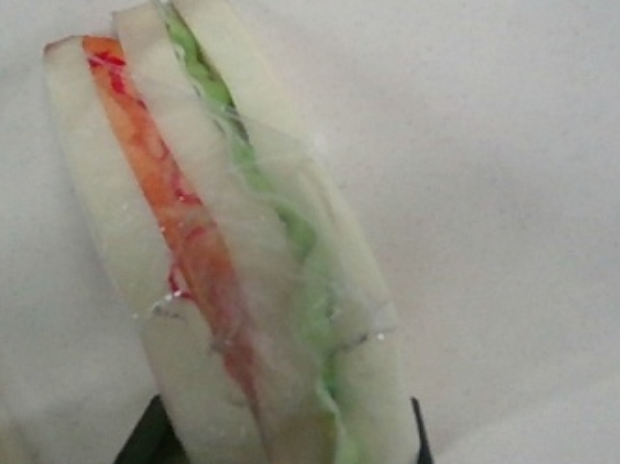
In the gripper frame, how far must I translate up or down so I'm aligned with the cream tray seen at (581, 23)?
1) down 9.4 centimetres
2) up 9.4 centimetres
Answer: 2
Need to align with the sandwich seen at (229, 304): what's my horizontal and vertical correction?
1) left 0.7 centimetres / down 4.1 centimetres
2) left 0.7 centimetres / up 4.1 centimetres
Answer: 2
State the lateral offset of the cream tray seen at (581, 23) with respect to the gripper tips.
1) left 7.8 centimetres
2) right 7.8 centimetres
Answer: 2
